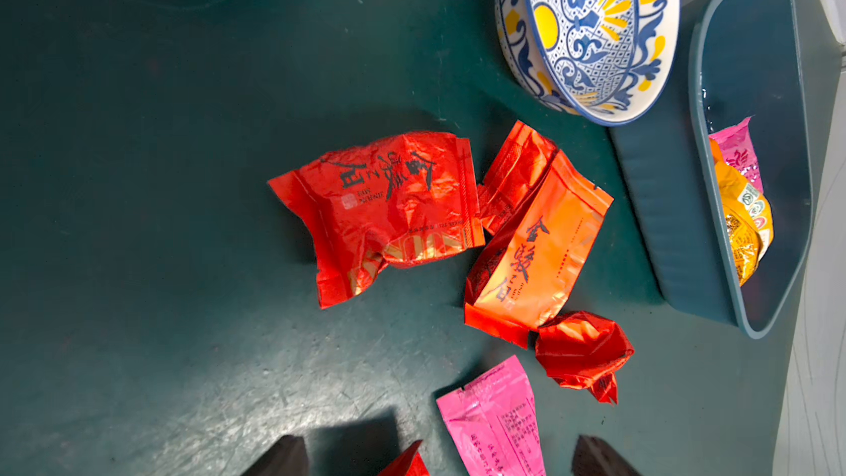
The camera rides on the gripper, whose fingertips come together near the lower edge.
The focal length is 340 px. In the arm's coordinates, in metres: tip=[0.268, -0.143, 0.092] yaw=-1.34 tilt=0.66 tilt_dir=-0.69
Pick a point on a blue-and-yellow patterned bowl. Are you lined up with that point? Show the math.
Blue-and-yellow patterned bowl: pixel (589, 31)
Going straight down, the gripper lands at: (354, 364)
Gap right in the picture ≈ 0.143 m
Gap up in the picture ≈ 0.175 m
Picture right, in the arm's axes = (cos(yaw), sin(yaw)) = (cos(-1.34), sin(-1.34)) = (0.229, -0.973)
Picture up, in the arm's axes = (-sin(yaw), cos(yaw)) = (0.973, 0.229)
Move = gap right × picture right + gap up × picture up = 0.143 × (0.229, -0.973) + 0.175 × (0.973, 0.229) = (0.203, -0.099) m
Target = tip + move = (0.268, -0.143) + (0.203, -0.099) = (0.471, -0.242) m
Distance to move = √(0.203² + (-0.099)²) = 0.226 m
Lined up (within 0.02 m)? 0.226 ≥ 0.02, so no
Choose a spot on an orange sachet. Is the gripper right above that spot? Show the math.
Orange sachet: pixel (522, 279)
Going straight down, the gripper lands at: (354, 364)
Gap right in the picture ≈ 0.085 m
Gap up in the picture ≈ 0.038 m
Picture right, in the arm's axes = (cos(yaw), sin(yaw)) = (cos(-1.34), sin(-1.34)) = (0.229, -0.973)
Picture up, in the arm's axes = (-sin(yaw), cos(yaw)) = (0.973, 0.229)
Move = gap right × picture right + gap up × picture up = 0.085 × (0.229, -0.973) + 0.038 × (0.973, 0.229) = (0.056, -0.074) m
Target = tip + move = (0.268, -0.143) + (0.056, -0.074) = (0.324, -0.217) m
Distance to move = √(0.056² + (-0.074)²) = 0.093 m
Lined up (within 0.02 m)? 0.093 ≥ 0.02, so no
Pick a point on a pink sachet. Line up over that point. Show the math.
Pink sachet: pixel (488, 412)
Going straight down, the gripper lands at: (354, 364)
Gap right in the picture ≈ 0.072 m
Gap up in the picture ≈ -0.034 m
Picture right, in the arm's axes = (cos(yaw), sin(yaw)) = (cos(-1.34), sin(-1.34)) = (0.229, -0.973)
Picture up, in the arm's axes = (-sin(yaw), cos(yaw)) = (0.973, 0.229)
Move = gap right × picture right + gap up × picture up = 0.072 × (0.229, -0.973) + (-0.034) × (0.973, 0.229) = (-0.017, -0.078) m
Target = tip + move = (0.268, -0.143) + (-0.017, -0.078) = (0.251, -0.221) m
Distance to move = √((-0.017)² + (-0.078)²) = 0.080 m
Lined up to begin with (within 0.02 m)? 0.080 ≥ 0.02, so no
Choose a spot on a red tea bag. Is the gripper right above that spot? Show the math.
Red tea bag: pixel (384, 199)
Going straight down, the gripper lands at: (354, 364)
Gap right in the picture ≈ 0.007 m
Gap up in the picture ≈ 0.073 m
Picture right, in the arm's axes = (cos(yaw), sin(yaw)) = (cos(-1.34), sin(-1.34)) = (0.229, -0.973)
Picture up, in the arm's axes = (-sin(yaw), cos(yaw)) = (0.973, 0.229)
Move = gap right × picture right + gap up × picture up = 0.007 × (0.229, -0.973) + 0.073 × (0.973, 0.229) = (0.073, 0.010) m
Target = tip + move = (0.268, -0.143) + (0.073, 0.010) = (0.341, -0.133) m
Distance to move = √(0.073² + 0.010²) = 0.074 m
Lined up (within 0.02 m)? 0.074 ≥ 0.02, so no
